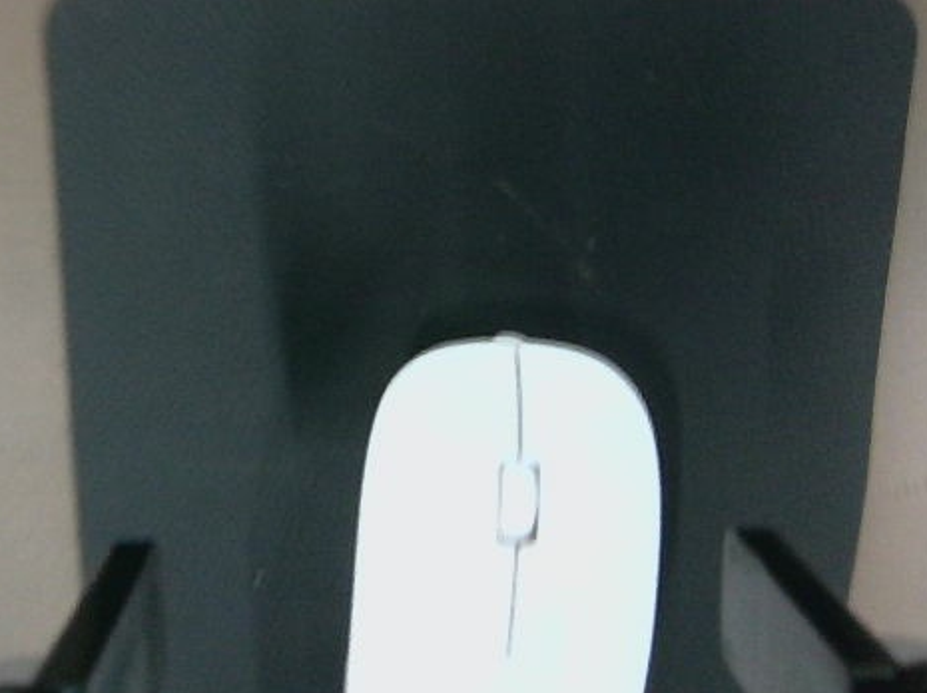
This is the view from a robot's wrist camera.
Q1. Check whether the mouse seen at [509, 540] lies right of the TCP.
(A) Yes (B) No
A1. A

